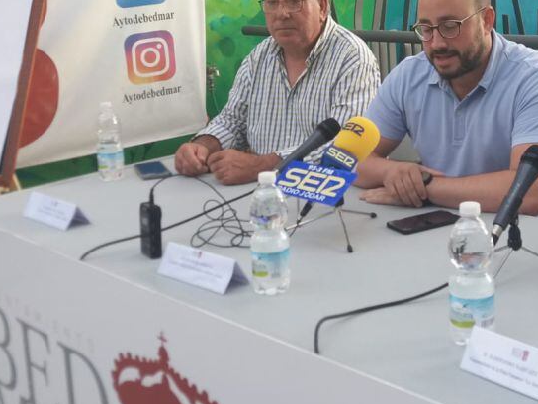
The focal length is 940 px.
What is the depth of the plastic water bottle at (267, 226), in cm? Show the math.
Endpoints: (269, 171), (269, 295)
True size ≈ 20.3 cm
Apparent size = 295 - 171 = 124 px
Distance = focal length · true size / apparent size = 940 · 20.3 / 124 = 153.9 cm
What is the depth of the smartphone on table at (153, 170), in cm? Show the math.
Endpoints: (136, 173), (169, 169)
True size ≈ 8.6 cm
Apparent size = √((169 - 136)² + (173 - 169)²) = 33 px
Distance = focal length · true size / apparent size = 940 · 8.6 / 33 = 245.0 cm
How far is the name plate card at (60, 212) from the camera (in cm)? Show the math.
Endpoints: (26, 202), (89, 223)
True size ≈ 14.2 cm
Apparent size = √((89 - 26)² + (223 - 202)²) = 66 px
Distance = focal length · true size / apparent size = 940 · 14.2 / 66 = 202.2 cm
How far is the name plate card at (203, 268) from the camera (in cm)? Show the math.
Endpoints: (162, 255), (248, 282)
True size ≈ 15.3 cm
Apparent size = √((248 - 162)² + (282 - 255)²) = 90 px
Distance = focal length · true size / apparent size = 940 · 15.3 / 90 = 159.8 cm
